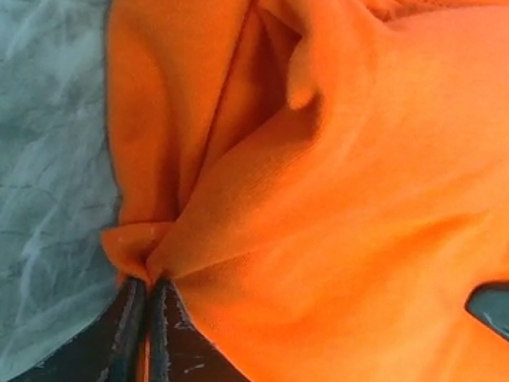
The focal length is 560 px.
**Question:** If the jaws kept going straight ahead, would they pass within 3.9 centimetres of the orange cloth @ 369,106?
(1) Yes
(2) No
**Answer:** 2

